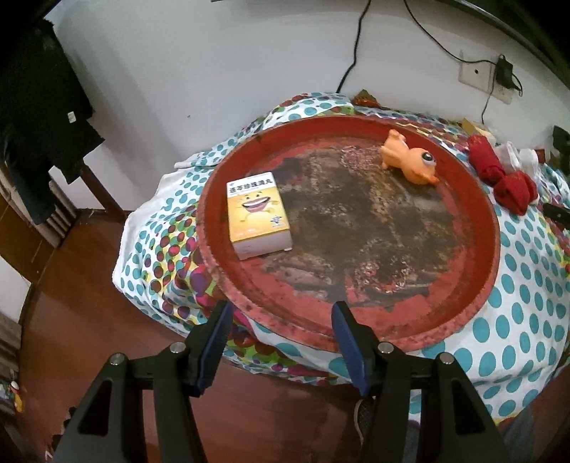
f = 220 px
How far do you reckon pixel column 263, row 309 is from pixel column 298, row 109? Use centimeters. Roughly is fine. About 38 centimeters apart.
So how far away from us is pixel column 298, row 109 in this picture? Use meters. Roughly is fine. Roughly 0.36 meters.
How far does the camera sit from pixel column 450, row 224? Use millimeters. The depth is 187 millimeters.
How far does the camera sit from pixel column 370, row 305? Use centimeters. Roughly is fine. Pixel column 370, row 305 sits about 16 centimeters away.
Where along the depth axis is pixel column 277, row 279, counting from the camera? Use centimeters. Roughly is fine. 18 centimeters from the camera.
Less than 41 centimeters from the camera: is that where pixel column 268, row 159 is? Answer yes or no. Yes
